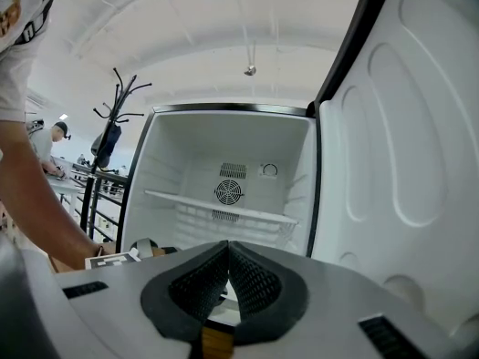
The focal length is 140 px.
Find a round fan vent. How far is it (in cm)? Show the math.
Position in the image: (229, 193)
Endpoints: (220, 183), (237, 201)
Span in pixels = √((237 - 220)² + (201 - 183)²) = 25 px
Physical span ≈ 8.6 cm
Depth = focal length × physical span / span in pixels = 140 × 8.6 / 25 = 48.2 cm
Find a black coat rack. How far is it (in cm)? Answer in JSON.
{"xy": [113, 118], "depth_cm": 91.9}
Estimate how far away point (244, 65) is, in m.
2.614
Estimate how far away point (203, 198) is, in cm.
48.7
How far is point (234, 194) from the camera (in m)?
0.465
